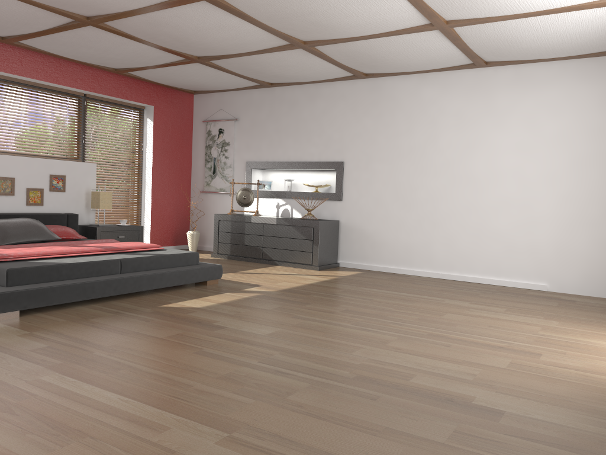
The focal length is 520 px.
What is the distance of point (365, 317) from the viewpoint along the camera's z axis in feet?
12.9

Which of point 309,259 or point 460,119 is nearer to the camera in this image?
point 460,119

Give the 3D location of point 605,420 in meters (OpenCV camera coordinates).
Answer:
(1.26, 0.80, 2.18)

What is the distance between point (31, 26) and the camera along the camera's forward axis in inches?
192

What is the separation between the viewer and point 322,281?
5549 millimetres

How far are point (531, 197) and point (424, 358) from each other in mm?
3383

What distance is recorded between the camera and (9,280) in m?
3.53

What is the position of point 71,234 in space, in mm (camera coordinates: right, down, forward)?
(-2473, 73, 5603)

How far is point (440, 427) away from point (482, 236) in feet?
13.8

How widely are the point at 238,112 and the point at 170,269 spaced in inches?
145

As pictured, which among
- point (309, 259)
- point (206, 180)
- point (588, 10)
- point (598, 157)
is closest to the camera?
point (588, 10)

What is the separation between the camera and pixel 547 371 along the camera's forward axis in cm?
281

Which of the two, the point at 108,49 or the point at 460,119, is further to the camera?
the point at 460,119

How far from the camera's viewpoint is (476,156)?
593 centimetres

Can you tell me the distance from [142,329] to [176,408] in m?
1.29

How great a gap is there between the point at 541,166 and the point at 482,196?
0.68m

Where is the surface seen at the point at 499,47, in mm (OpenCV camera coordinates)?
(1815, -1662, 4840)

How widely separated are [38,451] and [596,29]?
188 inches

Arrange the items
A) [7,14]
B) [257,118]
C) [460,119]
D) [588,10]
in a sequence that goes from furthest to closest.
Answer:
1. [257,118]
2. [460,119]
3. [7,14]
4. [588,10]

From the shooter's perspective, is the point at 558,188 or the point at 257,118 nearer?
the point at 558,188

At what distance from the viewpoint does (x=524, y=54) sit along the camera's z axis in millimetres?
5054

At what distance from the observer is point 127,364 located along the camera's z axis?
2.63 m

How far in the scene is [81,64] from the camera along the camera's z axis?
6.53 meters
